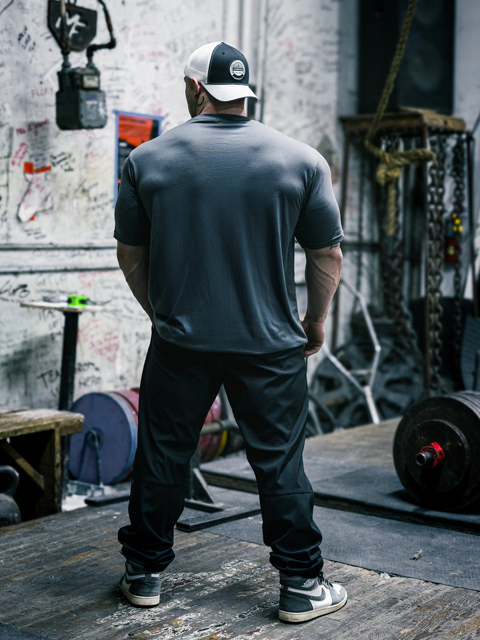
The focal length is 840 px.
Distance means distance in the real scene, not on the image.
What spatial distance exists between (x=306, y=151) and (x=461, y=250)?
4432mm

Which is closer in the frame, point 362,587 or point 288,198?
point 288,198

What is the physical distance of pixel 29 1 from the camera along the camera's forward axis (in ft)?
13.1

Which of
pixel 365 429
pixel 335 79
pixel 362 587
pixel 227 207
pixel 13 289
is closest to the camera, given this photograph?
pixel 227 207

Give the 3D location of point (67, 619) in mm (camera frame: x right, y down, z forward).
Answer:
(-485, 842, 2379)

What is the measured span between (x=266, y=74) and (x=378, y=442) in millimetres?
2500

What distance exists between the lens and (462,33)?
6434mm

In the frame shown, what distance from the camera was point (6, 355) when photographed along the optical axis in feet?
13.1

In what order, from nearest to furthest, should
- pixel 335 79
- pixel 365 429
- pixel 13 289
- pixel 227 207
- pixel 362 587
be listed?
pixel 227 207 → pixel 362 587 → pixel 13 289 → pixel 365 429 → pixel 335 79

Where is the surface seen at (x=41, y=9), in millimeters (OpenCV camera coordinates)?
(-948, -1486, 4035)

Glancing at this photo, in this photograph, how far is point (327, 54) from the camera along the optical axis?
604cm

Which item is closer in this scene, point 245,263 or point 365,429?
point 245,263

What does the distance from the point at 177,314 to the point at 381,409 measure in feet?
12.8

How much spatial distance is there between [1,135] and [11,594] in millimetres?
2203

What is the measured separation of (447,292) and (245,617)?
14.9 ft

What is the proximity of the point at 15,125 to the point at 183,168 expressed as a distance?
2027 mm

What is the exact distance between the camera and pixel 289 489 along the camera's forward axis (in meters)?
2.28

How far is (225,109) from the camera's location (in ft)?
7.56

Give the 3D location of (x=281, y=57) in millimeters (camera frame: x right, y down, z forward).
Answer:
(279, -1763, 5660)

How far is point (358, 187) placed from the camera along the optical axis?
6.30 m

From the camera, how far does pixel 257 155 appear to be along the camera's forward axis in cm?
222

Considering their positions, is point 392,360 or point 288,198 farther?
point 392,360

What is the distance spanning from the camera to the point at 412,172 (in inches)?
258
